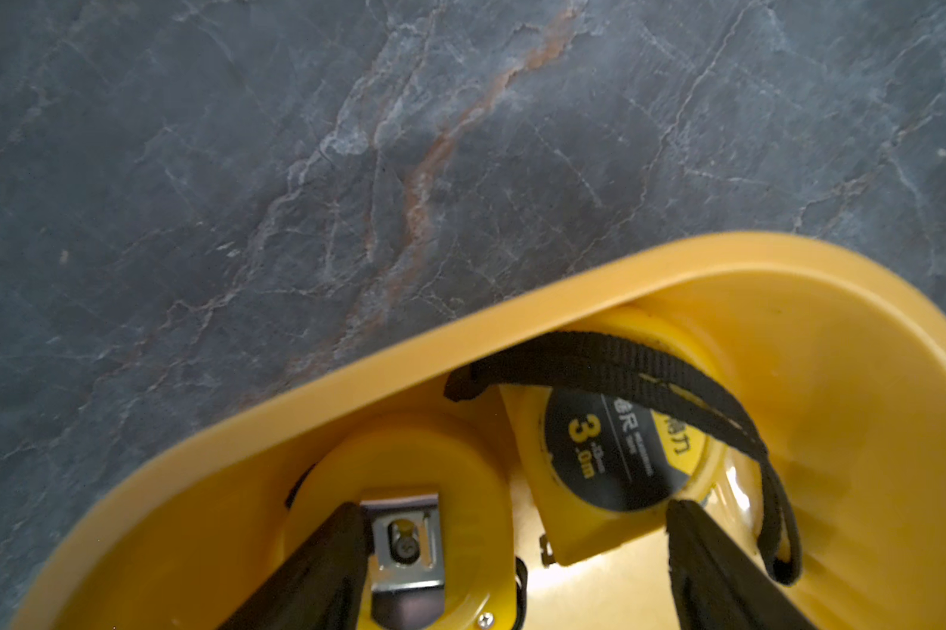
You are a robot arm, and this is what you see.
how much do we shift the wrist sideways to center the fingers on the slack black strap at pixel (599, 363)
Measure in centimeters.

right by 1.9 cm

fingertips to the slack black strap at pixel (599, 363), forward component along the approach axis only?
A. 2.1 cm
B. 1.0 cm

B. 1.0 cm

How far vertically does the slack black strap at pixel (599, 363) sit from the gripper's forward line, in the gripper's own frame?
A. down by 3.8 cm
B. up by 3.8 cm

B. up by 3.8 cm

